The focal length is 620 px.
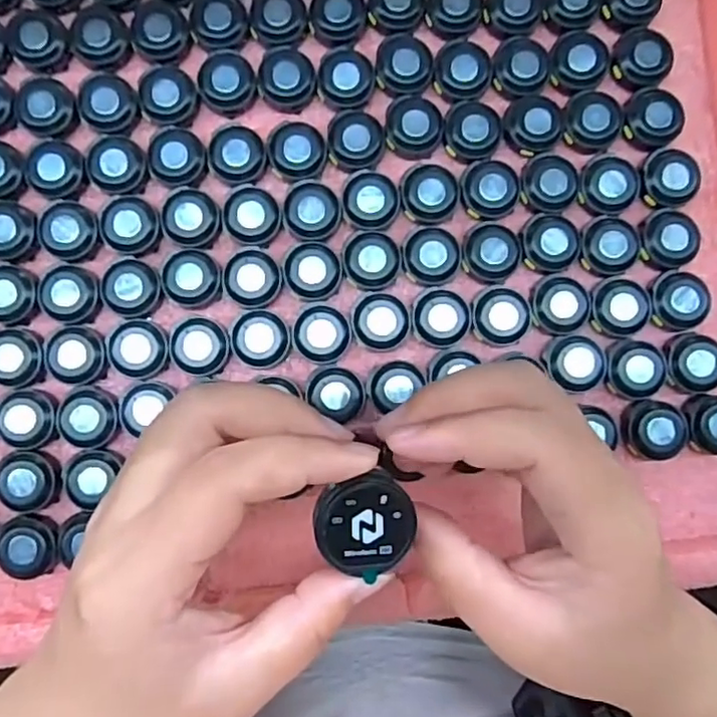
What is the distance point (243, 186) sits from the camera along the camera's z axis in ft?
1.033

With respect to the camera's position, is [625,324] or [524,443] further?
[625,324]

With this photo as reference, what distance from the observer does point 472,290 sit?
1.050ft

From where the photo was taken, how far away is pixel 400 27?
1.057ft

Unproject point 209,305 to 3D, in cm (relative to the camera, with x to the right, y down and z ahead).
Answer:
(-7.7, -2.7, 32.3)

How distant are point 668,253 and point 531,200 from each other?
0.073 meters

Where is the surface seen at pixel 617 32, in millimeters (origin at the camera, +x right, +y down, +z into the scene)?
(136, -171, 327)

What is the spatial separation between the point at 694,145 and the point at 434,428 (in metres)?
0.261

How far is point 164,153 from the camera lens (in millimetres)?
313

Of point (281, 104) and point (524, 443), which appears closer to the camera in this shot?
point (524, 443)

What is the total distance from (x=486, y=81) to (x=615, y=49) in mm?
71

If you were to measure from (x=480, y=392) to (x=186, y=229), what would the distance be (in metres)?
0.188

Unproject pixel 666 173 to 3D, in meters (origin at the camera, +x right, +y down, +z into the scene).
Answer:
(0.156, -0.094, 0.314)

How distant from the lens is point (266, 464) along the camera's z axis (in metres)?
0.164

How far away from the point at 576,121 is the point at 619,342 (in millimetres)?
115

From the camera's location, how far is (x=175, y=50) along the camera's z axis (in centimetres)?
31.9

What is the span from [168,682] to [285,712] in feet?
0.683

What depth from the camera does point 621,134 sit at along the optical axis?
1.058ft

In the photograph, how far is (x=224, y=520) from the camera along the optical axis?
159 millimetres

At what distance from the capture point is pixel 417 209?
12.43 inches
